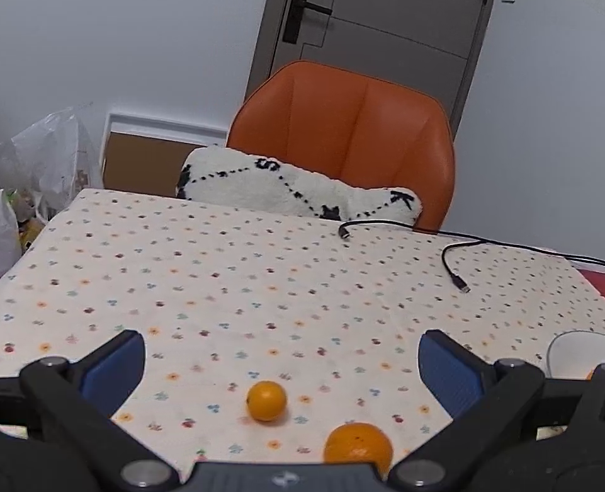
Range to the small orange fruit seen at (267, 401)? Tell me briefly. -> Around 26.8cm.
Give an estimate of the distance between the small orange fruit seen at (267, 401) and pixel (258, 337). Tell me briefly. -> Roughly 8.4cm.
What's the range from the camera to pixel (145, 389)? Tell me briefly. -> That's 27.0cm.
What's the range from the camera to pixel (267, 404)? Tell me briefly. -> 26.7cm from the camera.
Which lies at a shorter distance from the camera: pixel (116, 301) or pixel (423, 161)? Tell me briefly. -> Pixel (116, 301) sits closer.
